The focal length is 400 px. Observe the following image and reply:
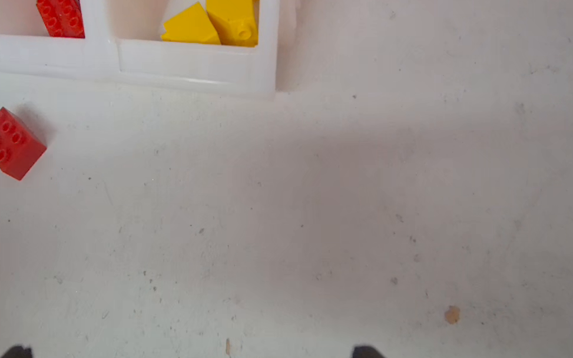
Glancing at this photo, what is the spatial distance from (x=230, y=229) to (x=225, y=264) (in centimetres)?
1.9

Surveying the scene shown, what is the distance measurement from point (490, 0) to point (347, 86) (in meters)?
0.098

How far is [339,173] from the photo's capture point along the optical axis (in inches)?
9.81

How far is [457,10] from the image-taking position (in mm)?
275

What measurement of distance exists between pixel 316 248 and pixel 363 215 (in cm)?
3.1

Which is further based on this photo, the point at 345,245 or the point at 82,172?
the point at 82,172

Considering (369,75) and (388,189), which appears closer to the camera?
(388,189)

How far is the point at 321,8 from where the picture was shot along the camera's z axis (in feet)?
0.946

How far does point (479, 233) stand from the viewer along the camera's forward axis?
0.762 ft

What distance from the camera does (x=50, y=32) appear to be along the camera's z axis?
290 millimetres

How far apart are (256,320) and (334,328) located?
0.040 metres

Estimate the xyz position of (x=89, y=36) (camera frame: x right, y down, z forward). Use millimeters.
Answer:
(-133, -90, 241)

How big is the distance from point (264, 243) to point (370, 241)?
0.057m

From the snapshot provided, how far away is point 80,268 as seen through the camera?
245 millimetres

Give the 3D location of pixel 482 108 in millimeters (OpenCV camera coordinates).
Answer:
(105, -38, 253)

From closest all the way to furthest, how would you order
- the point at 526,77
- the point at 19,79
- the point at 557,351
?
the point at 557,351, the point at 526,77, the point at 19,79

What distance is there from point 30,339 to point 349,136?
0.776 ft

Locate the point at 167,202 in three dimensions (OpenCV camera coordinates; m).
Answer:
(-0.080, 0.015, 0.254)

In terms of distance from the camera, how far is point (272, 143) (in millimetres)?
259

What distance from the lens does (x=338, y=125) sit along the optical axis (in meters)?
0.259

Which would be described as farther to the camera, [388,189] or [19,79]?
[19,79]

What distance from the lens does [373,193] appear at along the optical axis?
0.243 metres

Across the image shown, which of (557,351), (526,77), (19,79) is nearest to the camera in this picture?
(557,351)
